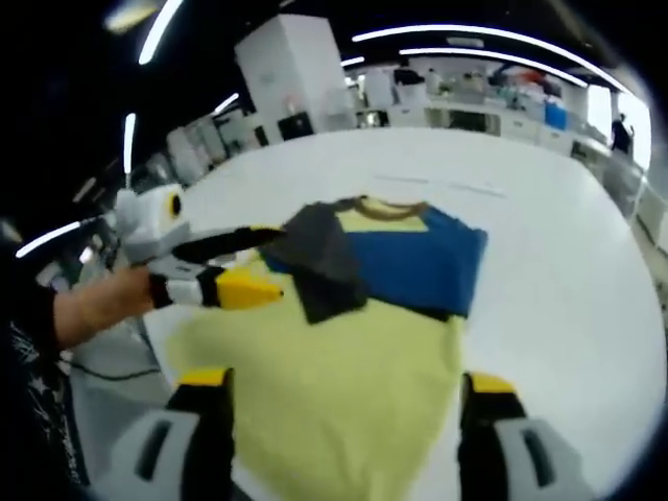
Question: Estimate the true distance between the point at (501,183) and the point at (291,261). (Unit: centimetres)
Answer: Roughly 46.4 centimetres.

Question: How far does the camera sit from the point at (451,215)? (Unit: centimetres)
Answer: Roughly 32.0 centimetres.

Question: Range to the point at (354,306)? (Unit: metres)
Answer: Roughly 0.244 metres.

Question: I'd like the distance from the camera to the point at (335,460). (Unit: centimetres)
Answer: Roughly 13.5 centimetres.

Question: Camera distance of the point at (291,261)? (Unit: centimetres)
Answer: Roughly 31.8 centimetres.

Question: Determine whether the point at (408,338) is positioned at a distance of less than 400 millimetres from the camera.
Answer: Yes.

